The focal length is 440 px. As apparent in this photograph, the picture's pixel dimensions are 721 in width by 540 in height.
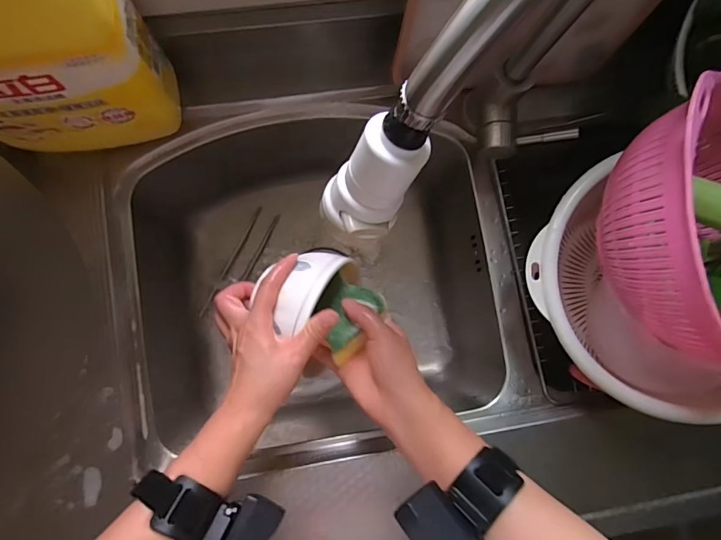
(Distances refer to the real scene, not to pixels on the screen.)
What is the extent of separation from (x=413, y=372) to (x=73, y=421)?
345 millimetres

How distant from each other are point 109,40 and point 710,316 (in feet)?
1.518

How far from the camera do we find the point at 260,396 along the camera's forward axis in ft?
1.120

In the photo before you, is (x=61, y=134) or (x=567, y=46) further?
(x=567, y=46)

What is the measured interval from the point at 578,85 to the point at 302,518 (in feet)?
1.887

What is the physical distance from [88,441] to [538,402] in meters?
0.473

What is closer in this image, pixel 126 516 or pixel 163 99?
pixel 126 516

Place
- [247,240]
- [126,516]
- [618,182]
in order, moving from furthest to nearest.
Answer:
[247,240] > [618,182] > [126,516]

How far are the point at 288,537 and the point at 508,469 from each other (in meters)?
0.258

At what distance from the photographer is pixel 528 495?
30.3 centimetres

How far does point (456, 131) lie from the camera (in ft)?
1.708

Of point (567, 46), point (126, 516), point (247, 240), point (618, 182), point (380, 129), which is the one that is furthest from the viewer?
point (247, 240)

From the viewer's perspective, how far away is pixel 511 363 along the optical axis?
0.495m

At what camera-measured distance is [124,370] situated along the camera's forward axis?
45.5cm

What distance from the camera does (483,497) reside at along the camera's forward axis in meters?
0.302

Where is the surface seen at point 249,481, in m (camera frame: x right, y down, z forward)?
(-0.114, 0.216, 0.451)

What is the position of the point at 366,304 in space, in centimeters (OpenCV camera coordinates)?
(0.6, 3.1, 40.0)

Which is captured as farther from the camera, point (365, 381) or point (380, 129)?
point (365, 381)

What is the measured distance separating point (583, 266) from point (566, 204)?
0.106 m

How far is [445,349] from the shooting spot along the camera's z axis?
636 millimetres

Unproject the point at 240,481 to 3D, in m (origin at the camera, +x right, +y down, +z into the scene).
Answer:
(-0.123, 0.218, 0.452)

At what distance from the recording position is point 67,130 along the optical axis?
405 mm

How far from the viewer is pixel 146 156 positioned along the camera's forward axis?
48.0 cm
